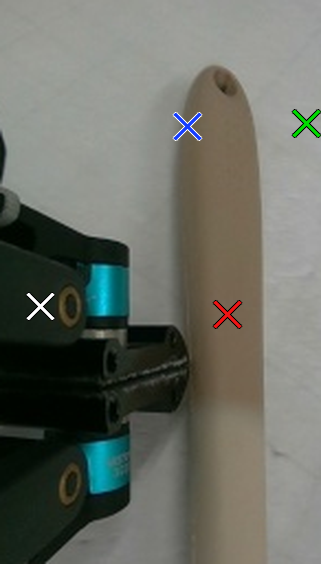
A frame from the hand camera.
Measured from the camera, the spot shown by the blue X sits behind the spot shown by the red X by 5.1 cm.
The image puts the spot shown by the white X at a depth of 6.4 cm.
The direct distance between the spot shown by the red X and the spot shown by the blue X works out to 7.5 cm.
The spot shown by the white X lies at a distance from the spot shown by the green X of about 15.4 cm.
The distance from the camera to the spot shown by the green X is 18.5 cm.
